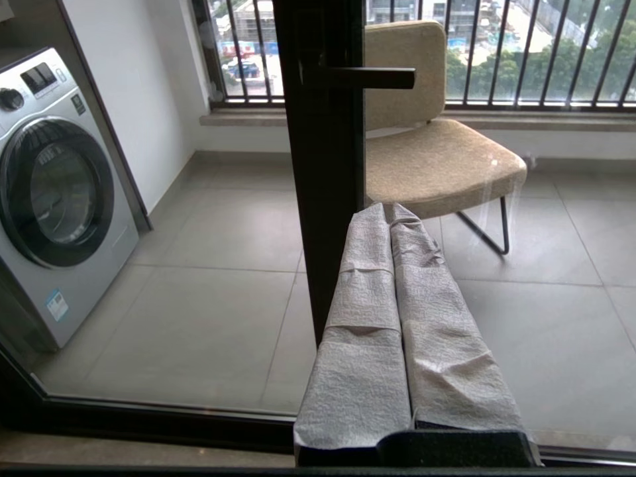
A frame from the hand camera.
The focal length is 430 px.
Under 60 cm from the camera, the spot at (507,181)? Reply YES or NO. NO
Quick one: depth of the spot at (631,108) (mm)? Approximately 1918 mm.
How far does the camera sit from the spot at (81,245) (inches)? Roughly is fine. Roughly 59 in.
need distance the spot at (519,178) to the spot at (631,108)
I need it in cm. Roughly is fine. About 100 cm, straight-line.
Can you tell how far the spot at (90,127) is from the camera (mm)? Around 1543 mm.
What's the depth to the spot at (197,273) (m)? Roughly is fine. About 1.74 m.
